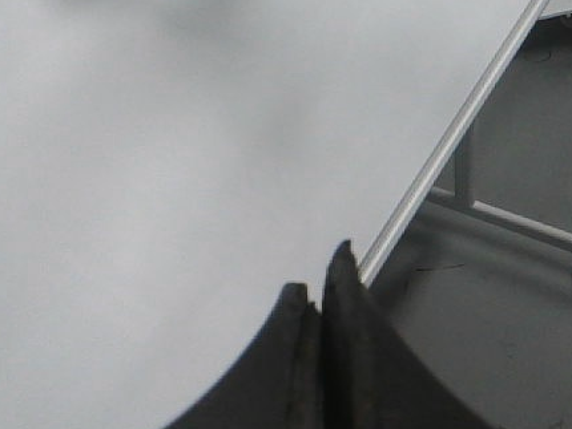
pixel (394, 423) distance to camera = 7.6 centimetres.
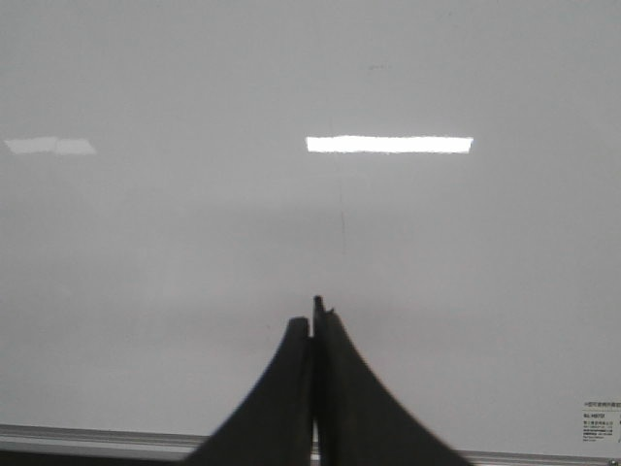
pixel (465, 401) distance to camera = 30.8 centimetres.
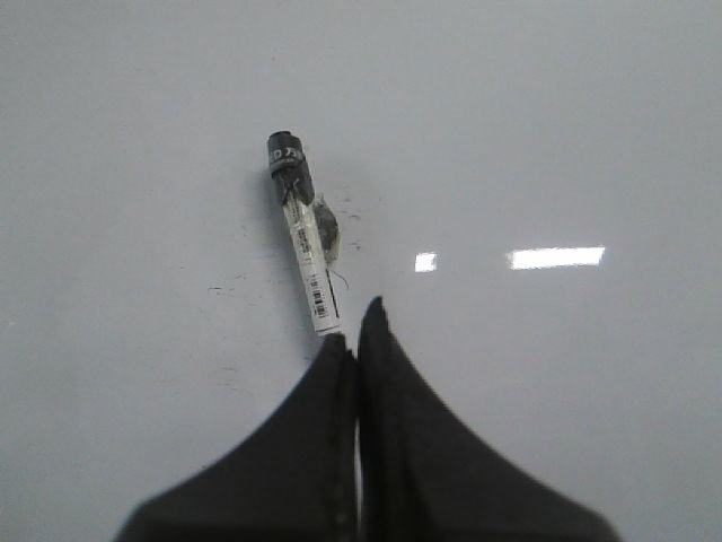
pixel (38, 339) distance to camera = 32.2 centimetres.
